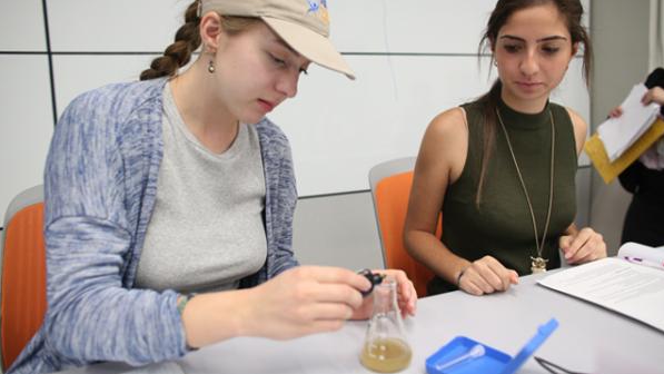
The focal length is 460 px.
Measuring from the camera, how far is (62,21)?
158cm

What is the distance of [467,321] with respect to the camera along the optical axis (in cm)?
84

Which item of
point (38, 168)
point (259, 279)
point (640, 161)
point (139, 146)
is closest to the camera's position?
point (139, 146)

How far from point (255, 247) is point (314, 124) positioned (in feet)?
3.69

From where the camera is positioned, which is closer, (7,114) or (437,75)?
(7,114)

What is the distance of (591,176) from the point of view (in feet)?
9.12

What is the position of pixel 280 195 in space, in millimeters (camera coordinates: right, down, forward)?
(-118, 19, 1064)

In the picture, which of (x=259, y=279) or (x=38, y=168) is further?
(x=38, y=168)

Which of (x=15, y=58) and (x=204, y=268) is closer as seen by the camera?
(x=204, y=268)

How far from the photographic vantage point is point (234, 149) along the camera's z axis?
98cm

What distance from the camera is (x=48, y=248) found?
0.68 meters

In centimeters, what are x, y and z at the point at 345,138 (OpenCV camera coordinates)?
(6, -22, 210)

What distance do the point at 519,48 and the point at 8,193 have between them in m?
1.70

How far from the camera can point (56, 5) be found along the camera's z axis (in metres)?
1.56

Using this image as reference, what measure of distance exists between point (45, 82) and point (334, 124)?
110 cm

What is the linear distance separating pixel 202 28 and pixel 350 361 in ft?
2.02

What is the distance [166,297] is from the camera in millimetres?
643

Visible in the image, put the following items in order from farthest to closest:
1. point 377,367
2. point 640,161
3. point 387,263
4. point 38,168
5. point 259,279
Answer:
1. point 640,161
2. point 38,168
3. point 387,263
4. point 259,279
5. point 377,367

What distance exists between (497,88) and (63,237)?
1.24 m

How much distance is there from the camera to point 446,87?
2.32 m

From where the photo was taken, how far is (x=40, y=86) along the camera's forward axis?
158 centimetres

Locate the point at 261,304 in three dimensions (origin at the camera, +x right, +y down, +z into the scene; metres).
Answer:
(-0.09, 0.16, 0.62)

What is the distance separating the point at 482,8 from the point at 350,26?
0.76 metres
